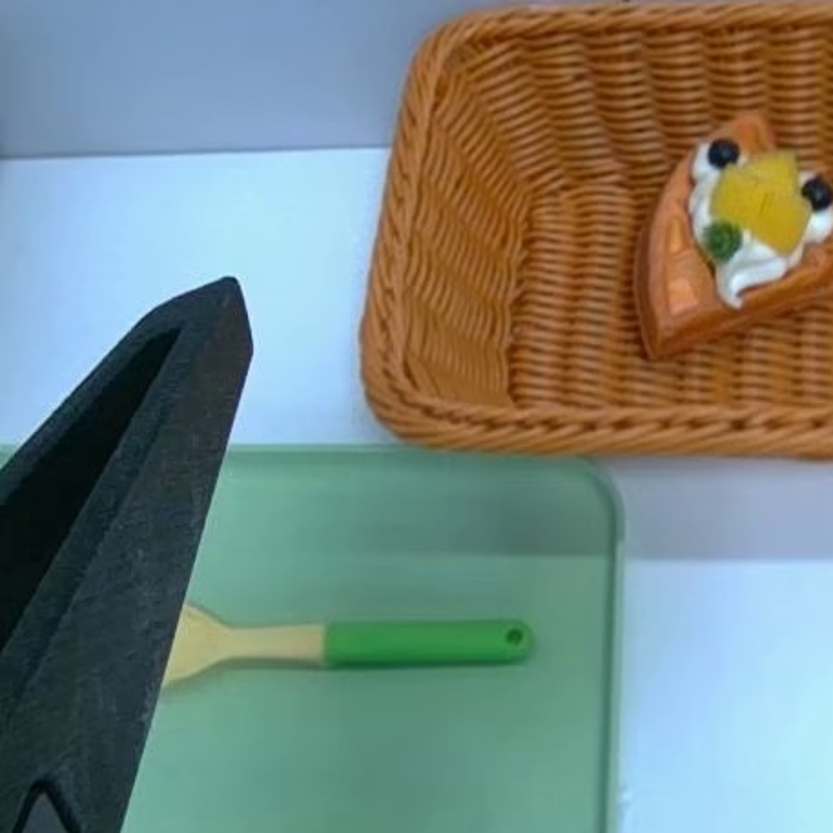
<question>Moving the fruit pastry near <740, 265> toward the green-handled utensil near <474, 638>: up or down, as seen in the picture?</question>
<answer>down</answer>
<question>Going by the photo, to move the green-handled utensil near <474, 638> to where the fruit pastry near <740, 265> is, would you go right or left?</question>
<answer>right</answer>
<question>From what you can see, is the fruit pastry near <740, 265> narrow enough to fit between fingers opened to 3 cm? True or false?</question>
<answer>False.</answer>
